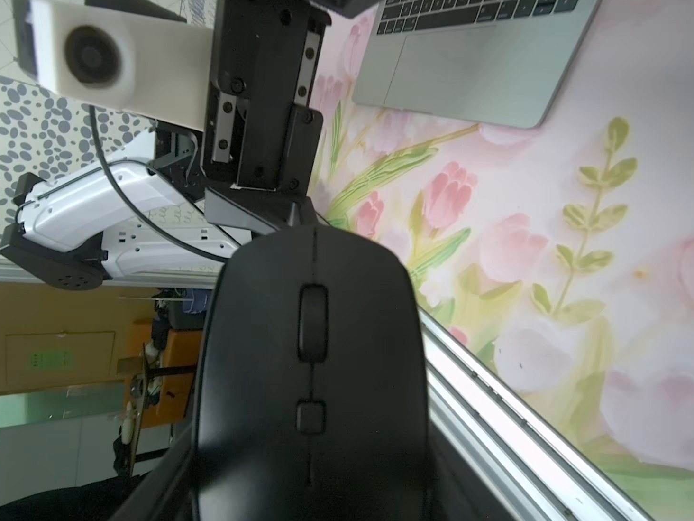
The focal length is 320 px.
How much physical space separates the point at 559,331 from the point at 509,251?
7.8 cm

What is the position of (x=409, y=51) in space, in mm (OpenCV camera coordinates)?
(82, -265, 441)

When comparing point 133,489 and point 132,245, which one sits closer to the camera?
point 133,489

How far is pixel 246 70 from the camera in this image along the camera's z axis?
0.537ft

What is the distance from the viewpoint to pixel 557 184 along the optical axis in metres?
0.309

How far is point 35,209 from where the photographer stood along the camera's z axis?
1.024ft

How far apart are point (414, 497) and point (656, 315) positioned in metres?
0.272

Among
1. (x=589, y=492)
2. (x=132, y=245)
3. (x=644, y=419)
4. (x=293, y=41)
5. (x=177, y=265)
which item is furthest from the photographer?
(x=177, y=265)

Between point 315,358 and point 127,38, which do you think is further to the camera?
point 127,38

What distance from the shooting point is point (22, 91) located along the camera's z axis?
46.4cm

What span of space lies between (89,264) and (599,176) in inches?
21.71

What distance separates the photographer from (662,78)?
261 millimetres

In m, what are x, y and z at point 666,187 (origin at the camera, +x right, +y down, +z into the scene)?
(0.226, -0.049, 0.258)

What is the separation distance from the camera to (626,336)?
0.271 meters

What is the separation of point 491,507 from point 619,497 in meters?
0.287

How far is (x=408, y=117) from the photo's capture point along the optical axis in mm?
446

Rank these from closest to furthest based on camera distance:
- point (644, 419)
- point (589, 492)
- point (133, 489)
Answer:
point (133, 489) → point (644, 419) → point (589, 492)

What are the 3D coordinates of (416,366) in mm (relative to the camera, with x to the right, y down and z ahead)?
(18, 26, 87)

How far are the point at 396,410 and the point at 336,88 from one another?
0.602 m

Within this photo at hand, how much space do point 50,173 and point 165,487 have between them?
2.383 feet

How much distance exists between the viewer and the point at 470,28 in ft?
1.224

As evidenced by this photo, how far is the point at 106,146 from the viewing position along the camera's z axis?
563mm

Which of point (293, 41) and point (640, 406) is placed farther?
point (640, 406)
